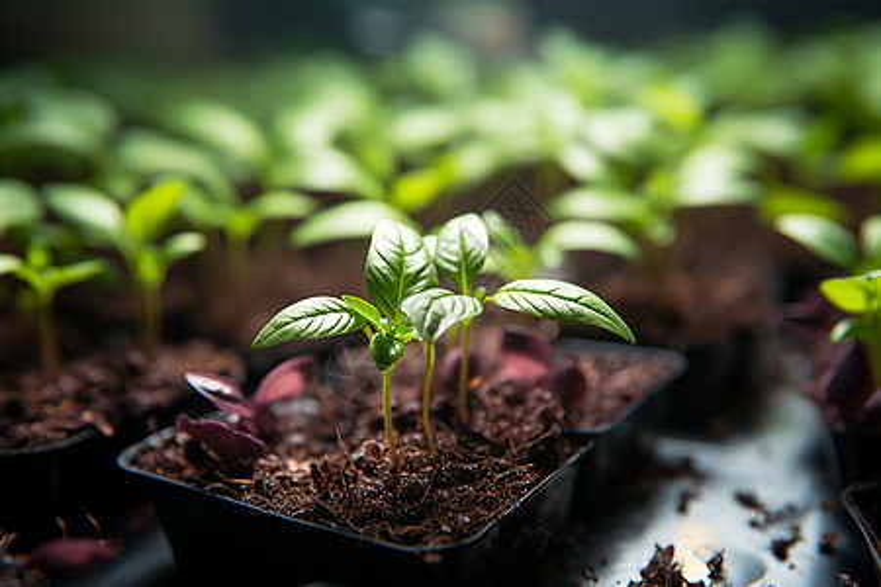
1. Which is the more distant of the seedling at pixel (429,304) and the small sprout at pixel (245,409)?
the small sprout
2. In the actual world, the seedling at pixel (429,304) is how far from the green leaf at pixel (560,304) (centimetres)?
2.8 centimetres
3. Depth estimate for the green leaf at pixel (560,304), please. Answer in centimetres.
24.0 centimetres
